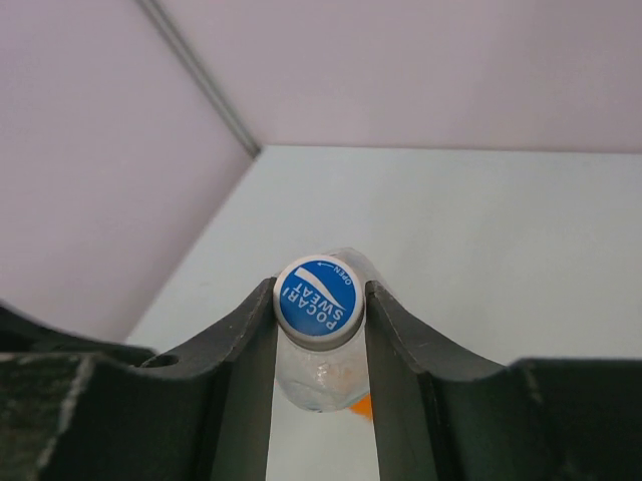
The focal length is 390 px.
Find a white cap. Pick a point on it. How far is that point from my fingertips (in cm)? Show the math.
Where the fingertips would meet: at (322, 287), depth ≈ 14.9 cm
White cap: at (317, 290), depth ≈ 12.5 cm
Ahead = object depth - fingertip depth = 12.5 - 14.9 = -2.4 cm
Right of the fingertips ≈ -0.1 cm
Down from the fingertips ≈ -0.2 cm
Distance = √(ahead² + right² + down²) = √((-2.4)² + (-0.1)² + (-0.2)²) = 2.4 cm
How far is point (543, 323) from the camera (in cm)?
45.8
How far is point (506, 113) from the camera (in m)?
0.593
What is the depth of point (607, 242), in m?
0.481
